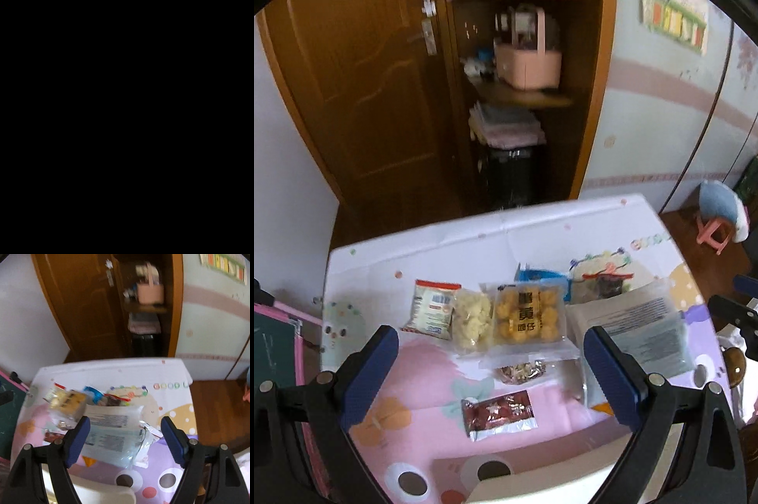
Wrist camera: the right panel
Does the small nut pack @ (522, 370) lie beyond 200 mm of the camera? Yes
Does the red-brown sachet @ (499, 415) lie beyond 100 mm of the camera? Yes
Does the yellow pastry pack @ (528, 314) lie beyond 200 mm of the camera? Yes
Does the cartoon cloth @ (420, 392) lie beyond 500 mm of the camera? No
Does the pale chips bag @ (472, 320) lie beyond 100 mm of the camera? Yes
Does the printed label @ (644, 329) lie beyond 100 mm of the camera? Yes
